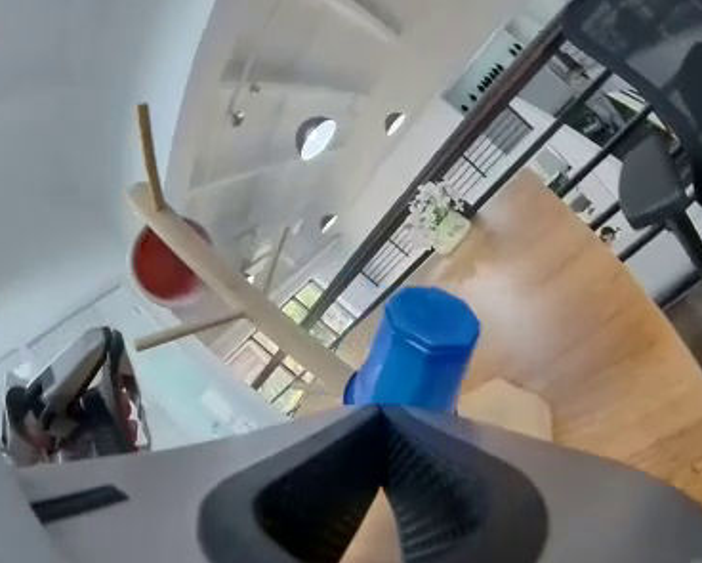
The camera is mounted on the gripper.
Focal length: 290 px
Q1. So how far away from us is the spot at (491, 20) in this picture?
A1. ~172 inches.

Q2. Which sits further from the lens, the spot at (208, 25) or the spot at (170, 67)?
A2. The spot at (170, 67).

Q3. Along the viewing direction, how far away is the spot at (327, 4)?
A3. ~124 inches.

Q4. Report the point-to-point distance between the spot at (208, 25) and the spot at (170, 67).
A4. ~14 inches.

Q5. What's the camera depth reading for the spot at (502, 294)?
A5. ~15 inches.

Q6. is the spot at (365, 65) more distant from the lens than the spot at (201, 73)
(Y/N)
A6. Y.

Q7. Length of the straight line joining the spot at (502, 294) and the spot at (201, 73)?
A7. ~65 inches.

